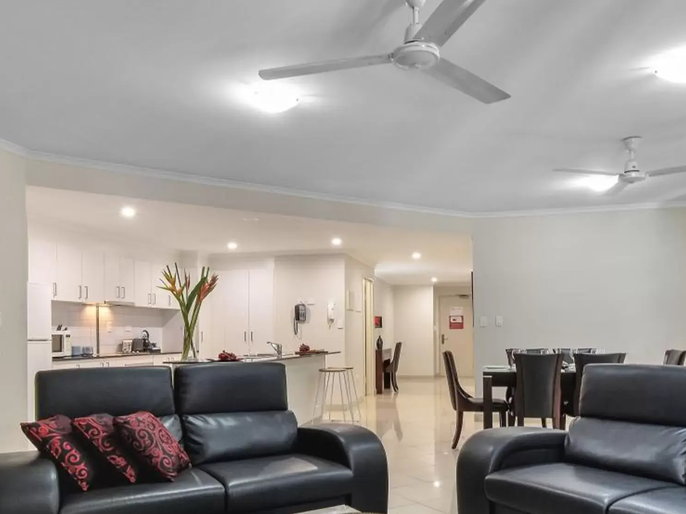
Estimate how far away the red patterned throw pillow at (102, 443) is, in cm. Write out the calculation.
Edges: (77, 417), (136, 482)
Real size ≈ 39.4 cm
Size in pixels = √((136 − 77)² + (482 − 417)²) = 88 px
Focal length ≈ 580 px
Distance = focal length × real size ÷ size in pixels = 580 × 39.4 ÷ 88 = 259.7 cm
